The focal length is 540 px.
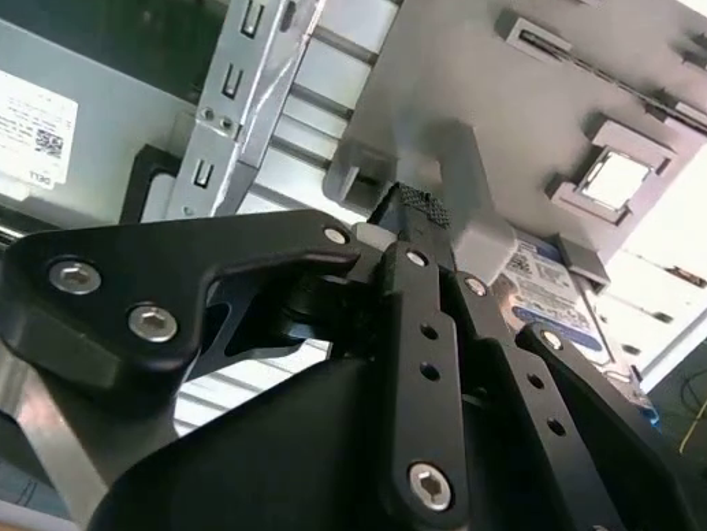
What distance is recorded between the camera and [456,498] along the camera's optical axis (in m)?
0.07

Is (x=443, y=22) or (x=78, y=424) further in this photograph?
(x=443, y=22)

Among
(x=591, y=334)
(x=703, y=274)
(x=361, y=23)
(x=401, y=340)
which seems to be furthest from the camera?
(x=703, y=274)

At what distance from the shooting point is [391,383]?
0.08 meters

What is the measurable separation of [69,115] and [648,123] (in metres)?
0.33

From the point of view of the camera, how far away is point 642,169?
0.34 metres

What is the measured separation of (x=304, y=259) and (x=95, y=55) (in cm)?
14.4

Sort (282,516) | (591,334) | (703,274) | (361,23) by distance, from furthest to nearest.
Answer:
(703,274) → (361,23) → (591,334) → (282,516)

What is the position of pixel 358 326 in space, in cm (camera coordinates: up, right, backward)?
(-1.3, 0.1, -11.5)

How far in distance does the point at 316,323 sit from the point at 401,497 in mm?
55

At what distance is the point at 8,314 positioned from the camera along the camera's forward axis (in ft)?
0.24

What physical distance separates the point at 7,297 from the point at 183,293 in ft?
0.07

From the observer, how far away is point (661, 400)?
1.56m

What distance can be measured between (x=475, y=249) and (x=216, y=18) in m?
0.18

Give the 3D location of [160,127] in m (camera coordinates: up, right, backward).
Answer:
(0.052, -0.073, -0.206)

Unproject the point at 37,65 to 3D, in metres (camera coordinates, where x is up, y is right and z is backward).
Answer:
(0.073, -0.114, -0.197)

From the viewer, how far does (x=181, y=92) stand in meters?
0.20

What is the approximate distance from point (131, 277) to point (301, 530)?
0.142 ft

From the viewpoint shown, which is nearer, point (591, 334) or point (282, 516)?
point (282, 516)

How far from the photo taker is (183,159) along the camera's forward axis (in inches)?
7.85

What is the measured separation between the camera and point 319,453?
74 millimetres

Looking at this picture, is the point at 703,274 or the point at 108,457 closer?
the point at 108,457

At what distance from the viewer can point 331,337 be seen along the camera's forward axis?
0.12m
